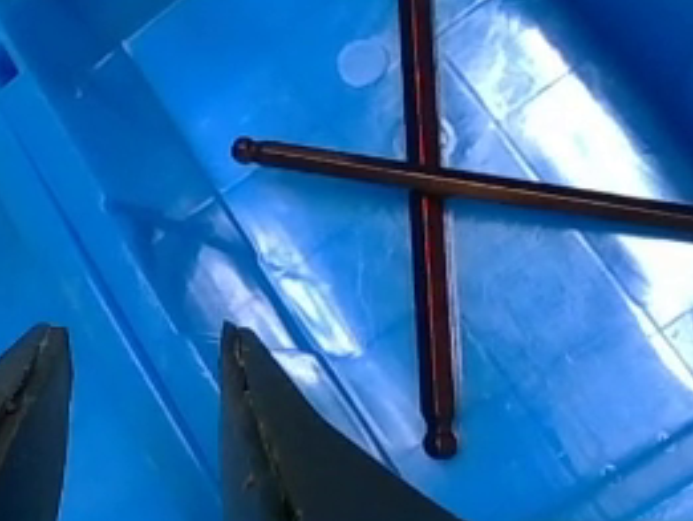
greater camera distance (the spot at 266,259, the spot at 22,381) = The spot at 266,259
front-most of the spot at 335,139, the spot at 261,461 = The spot at 261,461
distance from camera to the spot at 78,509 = 34.0 centimetres
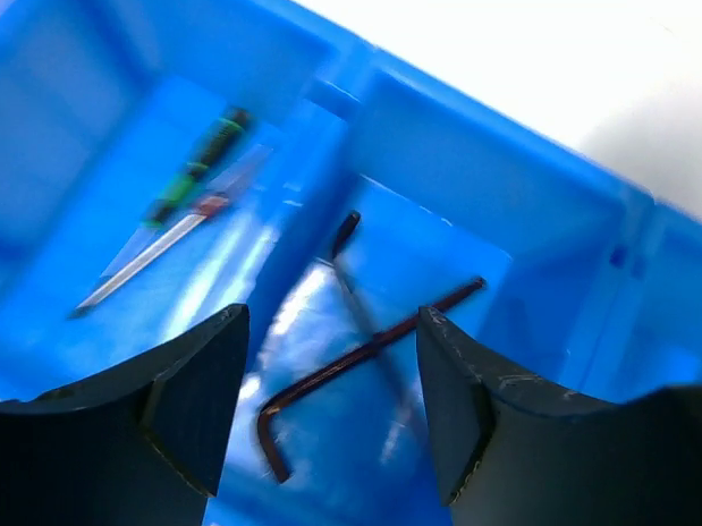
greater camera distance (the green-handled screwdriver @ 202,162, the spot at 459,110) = The green-handled screwdriver @ 202,162
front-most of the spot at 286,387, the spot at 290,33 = The spot at 290,33
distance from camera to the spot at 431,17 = 34.4 centimetres
